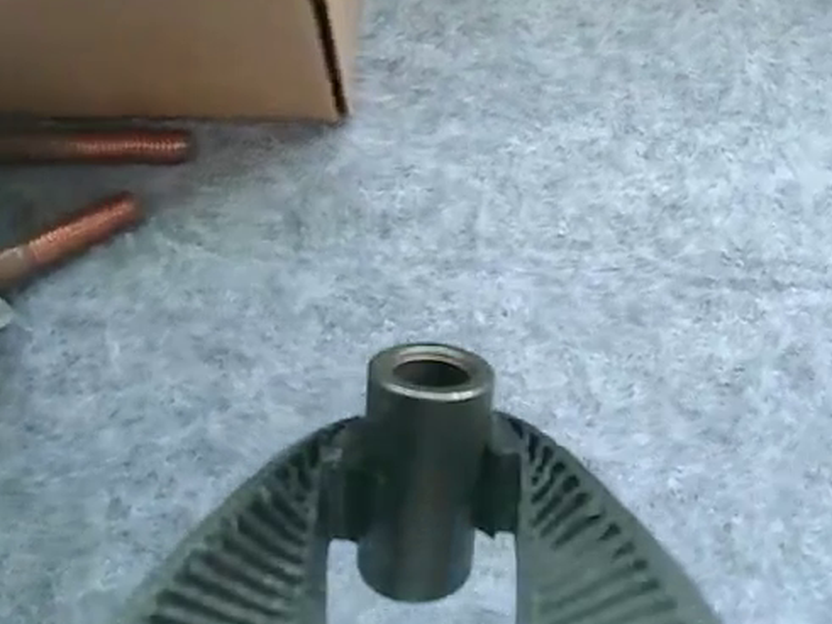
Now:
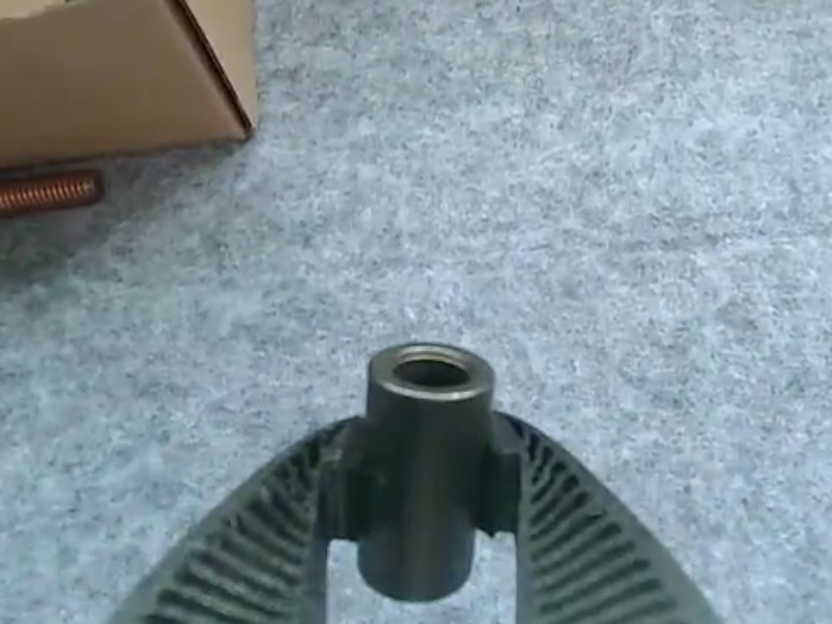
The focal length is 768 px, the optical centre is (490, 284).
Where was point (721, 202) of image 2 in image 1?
[791, 251]
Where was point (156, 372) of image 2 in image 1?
[224, 339]
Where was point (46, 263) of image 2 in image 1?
[129, 217]
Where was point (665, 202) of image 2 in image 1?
[737, 243]
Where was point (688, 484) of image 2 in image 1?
[729, 521]
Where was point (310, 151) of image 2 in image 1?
[400, 144]
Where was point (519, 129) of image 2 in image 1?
[605, 151]
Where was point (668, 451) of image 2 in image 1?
[712, 486]
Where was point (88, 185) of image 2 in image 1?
[180, 145]
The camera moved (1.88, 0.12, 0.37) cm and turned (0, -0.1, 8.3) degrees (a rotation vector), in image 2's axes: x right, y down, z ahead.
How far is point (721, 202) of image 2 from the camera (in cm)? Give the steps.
Same point in image 1: (791, 251)
Lens distortion: small
With the camera's turn undone = (791, 251) rotated by (0, 0.1, -8.3) degrees = (785, 208)
Parallax in x = 785 - 721 = 64 px
Pixels from centre = 785 - 490 = 295 px
Depth = (focal length * move right - pixels from centre * move ahead) / parallax = (768 * 1.88 - 295 * 0.37) / 64 = (1443.84 - 109.15) / 64 = 1334.69 / 64 = 20.9 cm
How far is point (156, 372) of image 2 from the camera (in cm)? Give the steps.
Same point in image 1: (224, 339)
Lens distortion: small
With the camera's turn undone = (224, 339) rotated by (0, 0.1, -8.3) degrees = (236, 377)
Parallax in x = 236 - 156 = 80 px
Pixels from centre = 236 - 490 = -254 px
Depth = (focal length * move right - pixels from centre * move ahead) / parallax = (768 * 1.88 - (-254) * 0.37) / 80 = (1443.84 - (-93.98)) / 80 = 1537.82 / 80 = 19.2 cm
